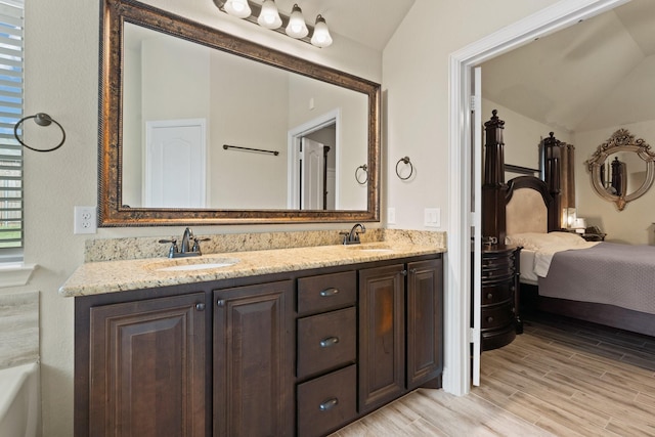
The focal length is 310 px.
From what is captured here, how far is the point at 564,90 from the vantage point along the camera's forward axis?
4.25m

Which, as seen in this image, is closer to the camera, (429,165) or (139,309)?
(139,309)

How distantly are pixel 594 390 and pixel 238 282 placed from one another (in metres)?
2.49

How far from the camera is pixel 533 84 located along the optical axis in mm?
3801

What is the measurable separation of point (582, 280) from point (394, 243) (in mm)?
1930

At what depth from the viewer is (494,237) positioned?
3154 mm

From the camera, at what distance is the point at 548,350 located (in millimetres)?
2688

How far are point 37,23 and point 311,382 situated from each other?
204 centimetres

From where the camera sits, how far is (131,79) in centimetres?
154

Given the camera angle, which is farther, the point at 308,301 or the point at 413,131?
the point at 413,131

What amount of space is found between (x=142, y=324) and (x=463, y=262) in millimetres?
1796

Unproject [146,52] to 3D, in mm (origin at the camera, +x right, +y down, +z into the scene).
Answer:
(-932, -855, 1581)

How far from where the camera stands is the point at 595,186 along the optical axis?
5.14 meters

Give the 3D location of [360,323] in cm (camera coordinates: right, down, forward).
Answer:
(18, 57, 165)

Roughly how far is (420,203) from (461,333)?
2.98 feet

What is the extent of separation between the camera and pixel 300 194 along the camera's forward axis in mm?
2143

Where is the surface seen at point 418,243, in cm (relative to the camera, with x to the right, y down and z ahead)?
(65, 18, 220)

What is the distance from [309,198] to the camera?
2.19 metres

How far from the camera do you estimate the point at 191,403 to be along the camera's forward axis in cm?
118

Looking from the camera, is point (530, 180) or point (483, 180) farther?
point (530, 180)

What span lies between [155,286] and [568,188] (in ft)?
19.6

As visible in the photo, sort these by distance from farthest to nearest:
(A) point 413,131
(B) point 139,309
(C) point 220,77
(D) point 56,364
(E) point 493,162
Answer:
1. (E) point 493,162
2. (A) point 413,131
3. (C) point 220,77
4. (D) point 56,364
5. (B) point 139,309

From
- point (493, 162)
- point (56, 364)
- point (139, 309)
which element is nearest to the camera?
point (139, 309)
